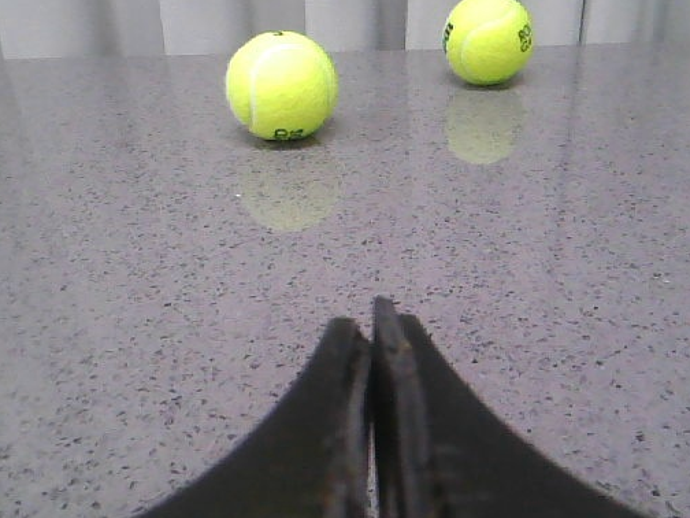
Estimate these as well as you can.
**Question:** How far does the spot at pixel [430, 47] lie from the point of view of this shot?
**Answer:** It's about 62.5 cm away.

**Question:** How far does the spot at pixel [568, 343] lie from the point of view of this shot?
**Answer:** It's about 23.6 cm away.

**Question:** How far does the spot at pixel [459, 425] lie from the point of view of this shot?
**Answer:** It's about 8.2 cm away.

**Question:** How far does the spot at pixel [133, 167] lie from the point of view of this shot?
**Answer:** It's about 40.2 cm away.

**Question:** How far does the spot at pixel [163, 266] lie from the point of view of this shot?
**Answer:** It's about 29.9 cm away.

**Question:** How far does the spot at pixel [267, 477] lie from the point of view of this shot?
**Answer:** It's about 7.0 cm away.

